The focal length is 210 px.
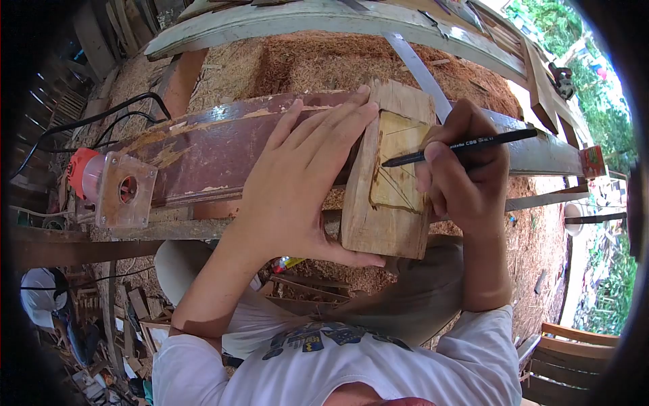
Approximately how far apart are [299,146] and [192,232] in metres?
0.205

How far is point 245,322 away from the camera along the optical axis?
0.347 m

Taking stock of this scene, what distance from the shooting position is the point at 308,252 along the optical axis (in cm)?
18.8

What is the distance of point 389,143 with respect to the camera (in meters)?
0.176

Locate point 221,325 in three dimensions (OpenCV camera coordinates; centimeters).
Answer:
(-16.5, 18.1, 25.4)

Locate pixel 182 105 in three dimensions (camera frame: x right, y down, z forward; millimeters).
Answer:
(-317, -228, 330)

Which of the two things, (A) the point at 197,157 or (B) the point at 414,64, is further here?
(B) the point at 414,64

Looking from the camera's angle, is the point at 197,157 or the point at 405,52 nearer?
the point at 197,157

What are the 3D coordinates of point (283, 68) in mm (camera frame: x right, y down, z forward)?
(-175, -563, 681)

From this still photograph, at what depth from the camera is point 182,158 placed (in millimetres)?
204

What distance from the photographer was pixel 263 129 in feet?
0.716

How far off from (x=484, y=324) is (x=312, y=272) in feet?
2.163

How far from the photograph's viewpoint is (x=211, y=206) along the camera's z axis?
12.31 inches

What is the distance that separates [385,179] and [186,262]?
343 millimetres

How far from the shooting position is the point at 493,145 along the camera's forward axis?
111 millimetres

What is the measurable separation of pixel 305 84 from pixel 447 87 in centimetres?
62.8

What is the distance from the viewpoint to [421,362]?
188 mm

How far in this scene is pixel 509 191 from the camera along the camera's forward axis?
813mm

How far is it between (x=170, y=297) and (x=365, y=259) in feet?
1.225

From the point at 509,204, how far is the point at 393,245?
13.31 inches
